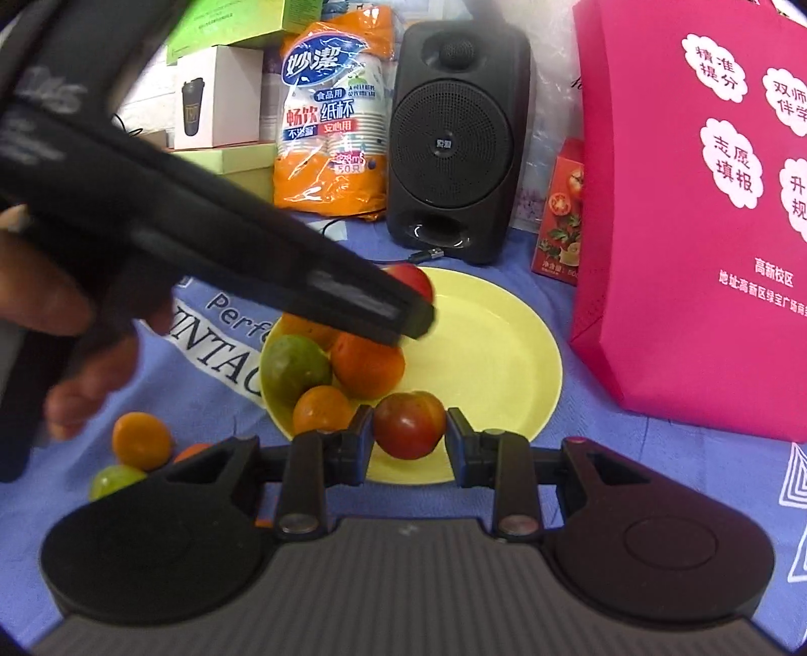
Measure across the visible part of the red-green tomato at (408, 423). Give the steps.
Physical size ~ 2.4 cm
Edge pixels: (407, 392), (411, 460)
Size in the image = sqrt((411 - 407)**2 + (460 - 392)**2) = 68 px
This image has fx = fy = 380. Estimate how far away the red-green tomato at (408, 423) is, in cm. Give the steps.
Distance from the camera = focal length * physical size / size in the image = 380 * 2.4 / 68 = 13.4 cm
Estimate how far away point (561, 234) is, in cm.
30.8
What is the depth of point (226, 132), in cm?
42.3
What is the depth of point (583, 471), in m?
0.071
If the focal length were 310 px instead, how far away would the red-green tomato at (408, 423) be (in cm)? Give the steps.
Distance from the camera = focal length * physical size / size in the image = 310 * 2.4 / 68 = 10.9 cm
